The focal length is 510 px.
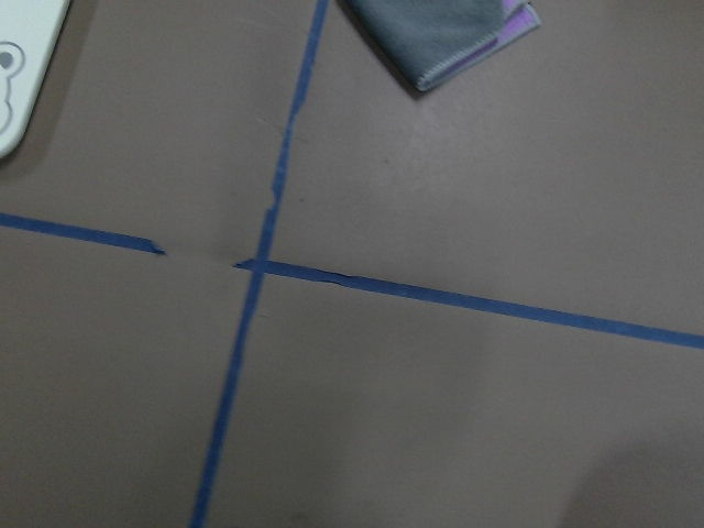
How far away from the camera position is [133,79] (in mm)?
418

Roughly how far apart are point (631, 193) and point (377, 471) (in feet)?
0.969

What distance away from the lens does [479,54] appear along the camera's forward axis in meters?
0.425

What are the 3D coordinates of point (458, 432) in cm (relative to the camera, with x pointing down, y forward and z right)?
(12.4, 37.1, 7.6)

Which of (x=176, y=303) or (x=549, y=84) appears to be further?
(x=549, y=84)

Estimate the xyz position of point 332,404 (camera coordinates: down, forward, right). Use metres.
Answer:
(0.104, 0.373, -0.015)

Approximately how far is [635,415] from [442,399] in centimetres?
14.3

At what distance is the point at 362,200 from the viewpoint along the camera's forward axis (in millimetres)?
403

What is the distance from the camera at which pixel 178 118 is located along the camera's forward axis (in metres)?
0.413

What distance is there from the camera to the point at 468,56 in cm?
41.8

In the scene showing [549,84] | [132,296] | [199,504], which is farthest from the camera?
[549,84]

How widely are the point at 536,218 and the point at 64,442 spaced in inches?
15.37

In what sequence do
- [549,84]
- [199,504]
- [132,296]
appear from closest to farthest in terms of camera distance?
1. [199,504]
2. [132,296]
3. [549,84]

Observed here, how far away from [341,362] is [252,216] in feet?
0.435

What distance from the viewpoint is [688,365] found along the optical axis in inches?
15.12

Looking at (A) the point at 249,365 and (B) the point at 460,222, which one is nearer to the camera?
(A) the point at 249,365

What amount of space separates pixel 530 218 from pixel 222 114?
262mm

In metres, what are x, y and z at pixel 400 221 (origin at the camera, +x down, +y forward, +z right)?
(-0.032, 0.401, 0.038)

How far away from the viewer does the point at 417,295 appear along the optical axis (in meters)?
0.390

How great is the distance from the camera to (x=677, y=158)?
41.7 centimetres

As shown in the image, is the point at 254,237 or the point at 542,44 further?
the point at 542,44

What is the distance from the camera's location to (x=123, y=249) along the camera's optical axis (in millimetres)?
391

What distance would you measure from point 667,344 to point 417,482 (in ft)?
0.710
